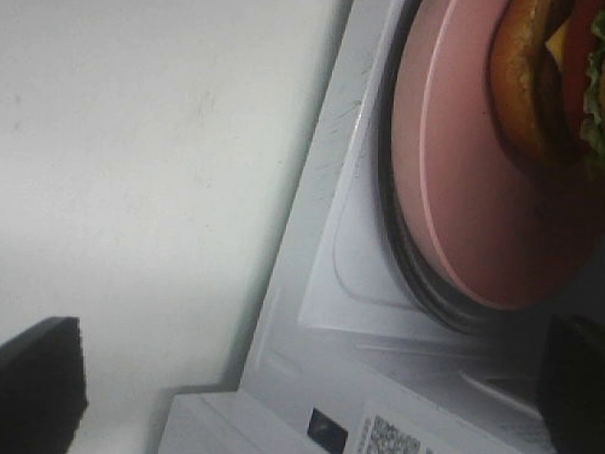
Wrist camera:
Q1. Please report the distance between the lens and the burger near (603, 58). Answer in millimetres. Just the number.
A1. 263

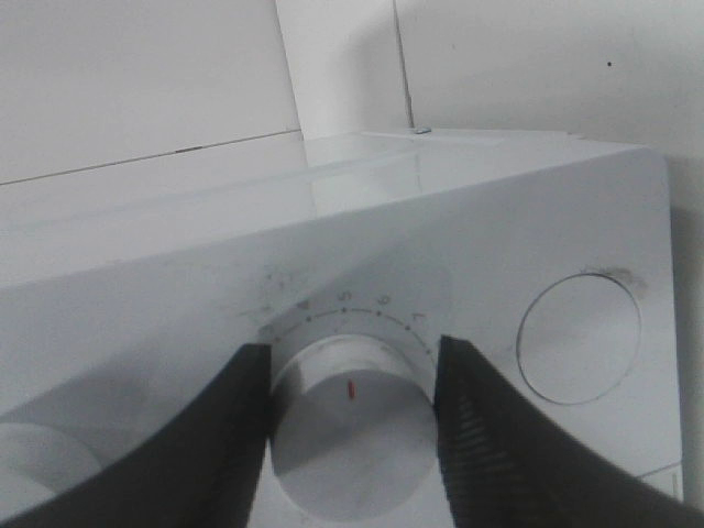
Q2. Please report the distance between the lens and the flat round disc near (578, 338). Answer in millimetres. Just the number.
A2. 140

